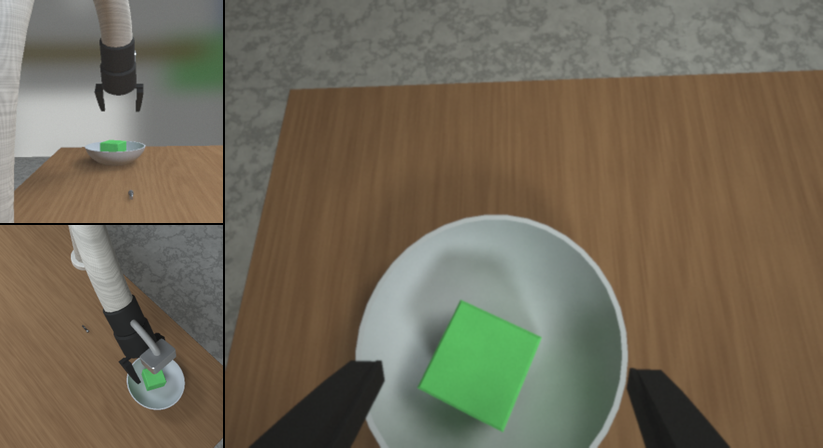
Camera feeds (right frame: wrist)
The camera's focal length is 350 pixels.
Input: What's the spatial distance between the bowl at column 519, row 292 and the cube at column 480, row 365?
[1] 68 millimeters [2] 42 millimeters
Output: 1
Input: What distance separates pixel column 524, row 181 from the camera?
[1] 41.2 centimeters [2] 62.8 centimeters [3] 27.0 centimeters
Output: 3
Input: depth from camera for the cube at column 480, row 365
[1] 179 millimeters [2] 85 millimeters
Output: 1
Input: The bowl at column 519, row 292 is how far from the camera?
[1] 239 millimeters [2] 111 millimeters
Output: 1
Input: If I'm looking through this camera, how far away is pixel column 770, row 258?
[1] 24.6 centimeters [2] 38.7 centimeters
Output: 1
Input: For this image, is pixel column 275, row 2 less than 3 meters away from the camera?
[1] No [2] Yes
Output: 2
